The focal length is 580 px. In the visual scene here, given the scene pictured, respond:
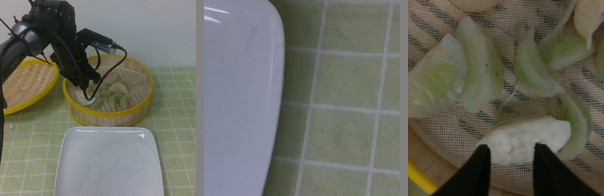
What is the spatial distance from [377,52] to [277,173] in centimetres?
10.6

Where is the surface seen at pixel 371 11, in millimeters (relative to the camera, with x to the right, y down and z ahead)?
(48, -60, 406)

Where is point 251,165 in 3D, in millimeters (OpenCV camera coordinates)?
(-34, 45, 393)

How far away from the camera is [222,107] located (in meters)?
0.415

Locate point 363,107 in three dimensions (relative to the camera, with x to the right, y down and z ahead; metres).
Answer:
(0.041, 0.006, 0.390)

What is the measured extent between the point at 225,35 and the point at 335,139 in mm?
112

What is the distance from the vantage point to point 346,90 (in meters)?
0.397

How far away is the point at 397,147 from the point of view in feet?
1.239

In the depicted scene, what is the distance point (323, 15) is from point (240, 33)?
0.198 feet

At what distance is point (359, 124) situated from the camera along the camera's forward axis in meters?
0.389

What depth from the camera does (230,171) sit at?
0.400 metres

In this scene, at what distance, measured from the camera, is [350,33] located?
1.333 feet

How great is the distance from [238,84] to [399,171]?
0.421ft

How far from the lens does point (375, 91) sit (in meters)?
0.391

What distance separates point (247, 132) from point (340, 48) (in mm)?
87

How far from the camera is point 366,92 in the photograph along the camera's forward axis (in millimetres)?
392

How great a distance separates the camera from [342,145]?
389mm

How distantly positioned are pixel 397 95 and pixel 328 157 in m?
0.062
